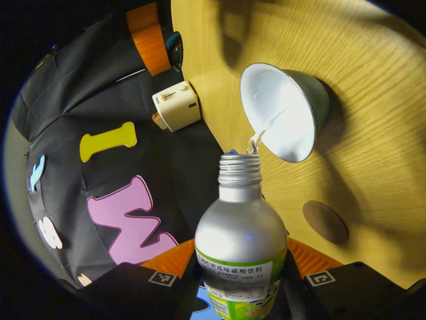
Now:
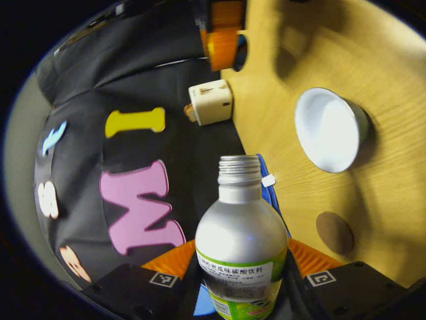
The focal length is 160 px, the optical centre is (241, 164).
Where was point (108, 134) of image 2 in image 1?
[84, 158]
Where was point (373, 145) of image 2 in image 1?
[341, 119]
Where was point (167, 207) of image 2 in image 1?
[156, 221]
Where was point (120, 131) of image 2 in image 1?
[95, 153]
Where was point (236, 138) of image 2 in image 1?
[210, 138]
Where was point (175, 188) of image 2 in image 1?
[159, 200]
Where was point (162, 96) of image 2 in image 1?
[129, 109]
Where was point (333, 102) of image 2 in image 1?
[276, 77]
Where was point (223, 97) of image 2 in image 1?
[187, 99]
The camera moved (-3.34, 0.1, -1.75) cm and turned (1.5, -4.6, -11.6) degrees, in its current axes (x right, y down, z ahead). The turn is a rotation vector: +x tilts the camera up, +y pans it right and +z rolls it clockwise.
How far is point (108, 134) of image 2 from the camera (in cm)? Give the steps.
Same point in image 1: (84, 158)
Lens distortion: too large to triangulate
Depth by eye ~ 52.7 cm
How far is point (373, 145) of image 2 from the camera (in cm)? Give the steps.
Same point in image 1: (341, 119)
Lens distortion: too large to triangulate
Depth by eye ~ 11.9 cm
